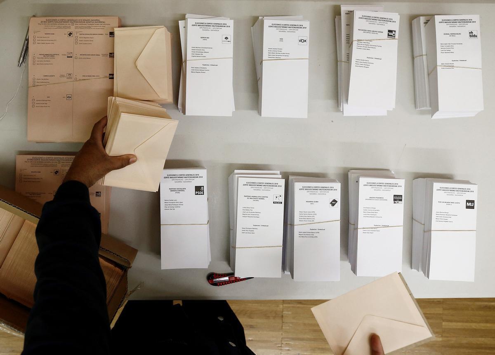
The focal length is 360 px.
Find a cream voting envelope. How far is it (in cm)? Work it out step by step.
Pixel: (143, 64)
Edge pixels: (138, 27), (147, 100)
Apparent size = sqrt((147 - 138)**2 + (100 - 27)**2) = 74 px
Real size ~ 15.9 cm
Depth = focal length * real size / apparent size = 360 * 15.9 / 74 = 77.4 cm
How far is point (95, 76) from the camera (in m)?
0.821
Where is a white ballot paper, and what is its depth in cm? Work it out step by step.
Pixel: (346, 57)
Edge pixels: (349, 5), (354, 115)
Apparent size = sqrt((354 - 349)**2 + (115 - 5)**2) = 110 px
Real size ~ 25.4 cm
Depth = focal length * real size / apparent size = 360 * 25.4 / 110 = 83.1 cm
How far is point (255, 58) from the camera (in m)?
0.851
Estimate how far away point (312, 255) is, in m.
0.815
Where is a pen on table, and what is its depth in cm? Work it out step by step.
Pixel: (24, 49)
Edge pixels: (20, 66), (33, 16)
Apparent size = sqrt((33 - 20)**2 + (66 - 16)**2) = 52 px
Real size ~ 12.0 cm
Depth = focal length * real size / apparent size = 360 * 12.0 / 52 = 83.1 cm
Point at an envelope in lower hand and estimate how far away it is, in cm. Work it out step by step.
Pixel: (143, 148)
Edge pixels: (128, 188), (152, 117)
Apparent size = sqrt((152 - 128)**2 + (188 - 117)**2) = 75 px
Real size ~ 15.1 cm
Depth = focal length * real size / apparent size = 360 * 15.1 / 75 = 72.5 cm
